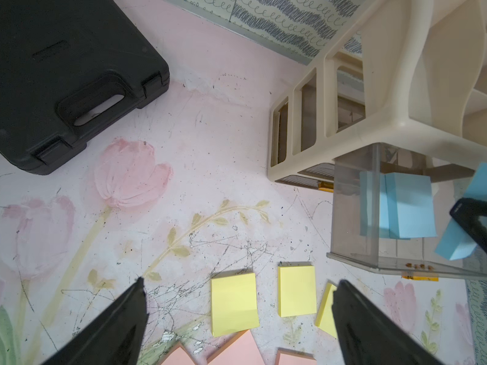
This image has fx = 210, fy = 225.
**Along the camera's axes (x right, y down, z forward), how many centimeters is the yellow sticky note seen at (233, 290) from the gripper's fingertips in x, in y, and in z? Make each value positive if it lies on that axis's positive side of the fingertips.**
[-1.2, 12.4, 24.2]

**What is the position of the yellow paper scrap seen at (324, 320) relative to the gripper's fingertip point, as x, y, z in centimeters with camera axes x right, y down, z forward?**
[15.7, 19.8, 28.6]

